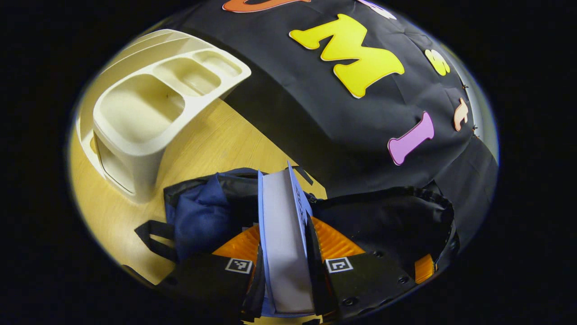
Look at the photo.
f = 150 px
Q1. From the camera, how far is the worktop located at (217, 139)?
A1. Its depth is about 31.3 centimeters.

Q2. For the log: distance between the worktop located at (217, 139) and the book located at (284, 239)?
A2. The distance is about 30.5 centimeters.

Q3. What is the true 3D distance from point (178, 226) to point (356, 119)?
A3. Approximately 53.5 centimeters.

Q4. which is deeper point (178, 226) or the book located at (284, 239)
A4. Point (178, 226) is further.

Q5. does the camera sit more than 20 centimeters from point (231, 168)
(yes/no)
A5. yes

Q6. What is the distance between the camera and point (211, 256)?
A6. That's 6.2 centimeters.

